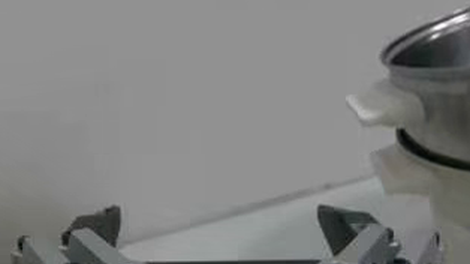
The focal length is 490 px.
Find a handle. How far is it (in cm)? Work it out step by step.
Position in the image: (388, 107)
Edge pixels: (348, 103), (421, 103)
Apparent span = 421 - 348 = 73 px
Physical span ≈ 5.9 cm
Distance from the camera = focal length × physical span / apparent span = 490 × 5.9 / 73 = 39.6 cm
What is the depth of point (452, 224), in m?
0.38
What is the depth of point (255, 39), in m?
0.70
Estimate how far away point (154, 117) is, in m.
0.73
